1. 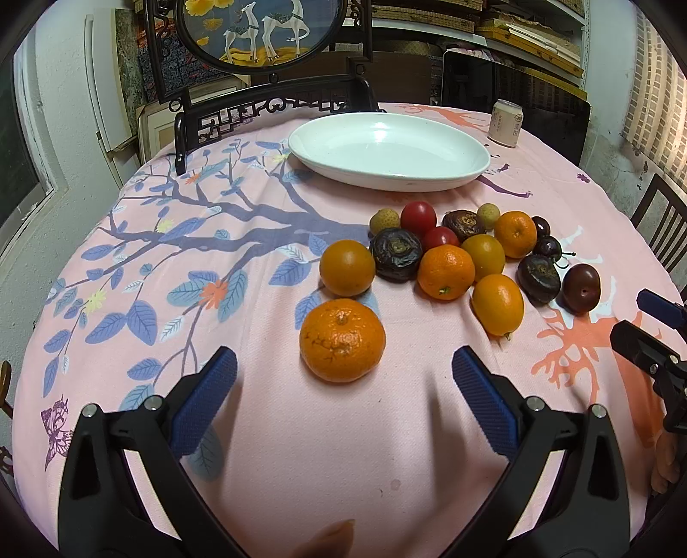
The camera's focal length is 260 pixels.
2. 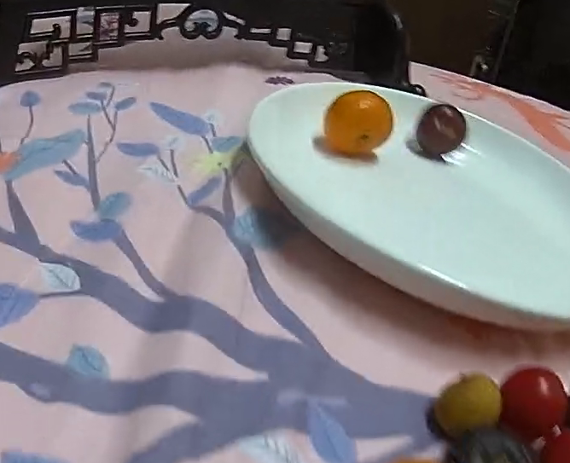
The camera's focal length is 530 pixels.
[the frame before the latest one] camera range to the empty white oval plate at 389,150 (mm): 333
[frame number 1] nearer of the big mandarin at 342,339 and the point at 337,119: big mandarin at 342,339
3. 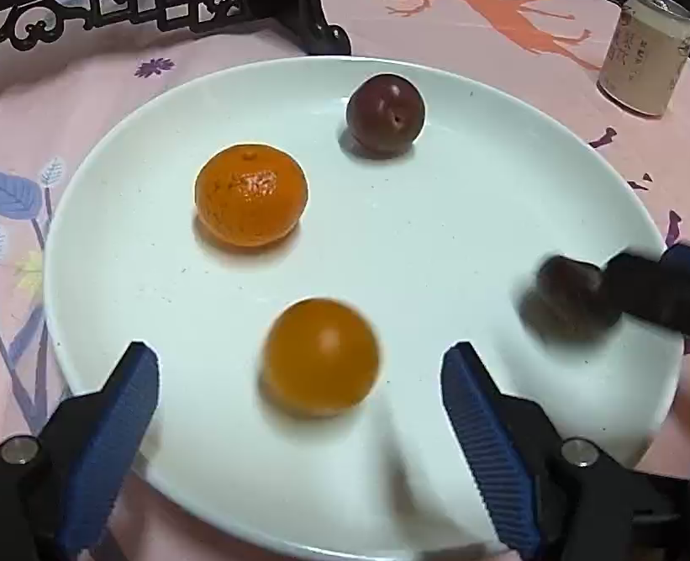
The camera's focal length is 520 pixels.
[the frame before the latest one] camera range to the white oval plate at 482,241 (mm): 299
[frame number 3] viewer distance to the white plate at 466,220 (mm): 242
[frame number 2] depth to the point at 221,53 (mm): 453
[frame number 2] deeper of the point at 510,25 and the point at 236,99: point at 510,25
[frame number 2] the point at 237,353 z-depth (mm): 191
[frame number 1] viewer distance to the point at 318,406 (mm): 128
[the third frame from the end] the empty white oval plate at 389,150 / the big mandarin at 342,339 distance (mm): 298
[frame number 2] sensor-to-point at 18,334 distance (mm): 182
